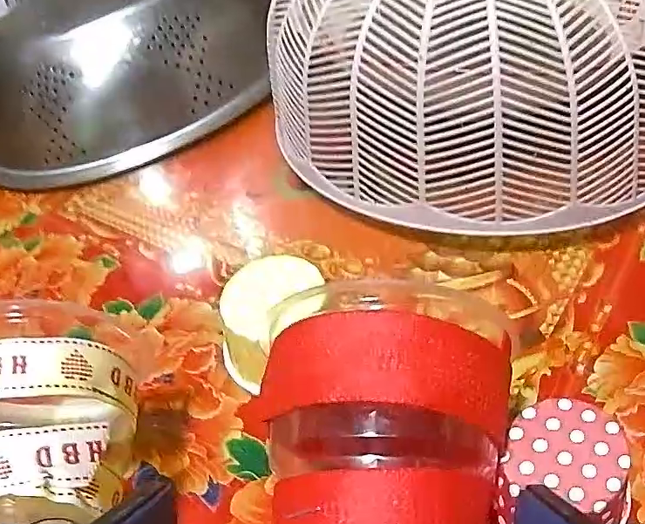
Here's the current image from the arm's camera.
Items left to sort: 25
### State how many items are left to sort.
There are 25 items left to sort.

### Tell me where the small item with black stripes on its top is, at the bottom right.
The small item at the bottom right has white polka dots on its top, not black stripes.

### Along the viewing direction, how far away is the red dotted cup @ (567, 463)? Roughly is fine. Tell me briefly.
Roughly 152 millimeters.

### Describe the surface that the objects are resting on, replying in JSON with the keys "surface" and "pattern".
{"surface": "shiny tabletop or table covering", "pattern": "floral"}

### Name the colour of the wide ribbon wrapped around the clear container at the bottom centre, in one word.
Red

